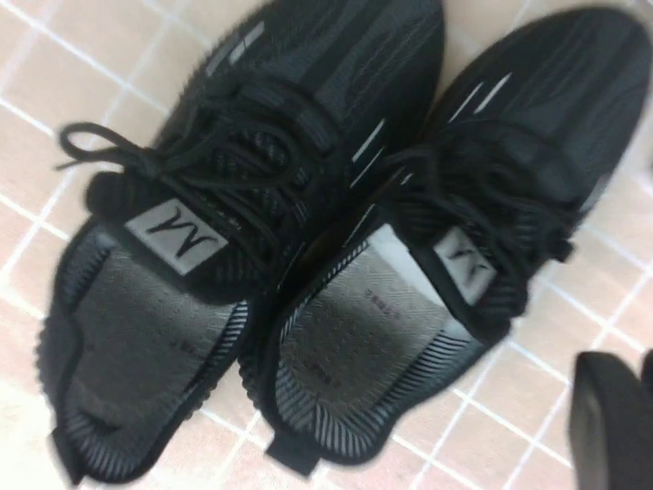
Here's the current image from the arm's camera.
distance from camera to the shoes at pixel (341, 62)? Report lengths in millimetres.
270
distance from camera to the point at (301, 254)? Report lengths in millimetres.
274
distance from camera to the point at (503, 198)? Report lengths in millimetres.
250
distance from camera to the point at (188, 385)? Report lengths in millimetres.
296
distance from camera to the point at (186, 451)? Report lengths in millimetres.
334
distance from camera to the point at (486, 413)? Report lengths in millimetres.
346
Checking: how far is the point at (426, 391) from my camera right now? Report lengths in millimetres.
268
What's the straight distance from the shoes at pixel (341, 62) over to the point at (486, 413)? Report lengths in millimetres.
209
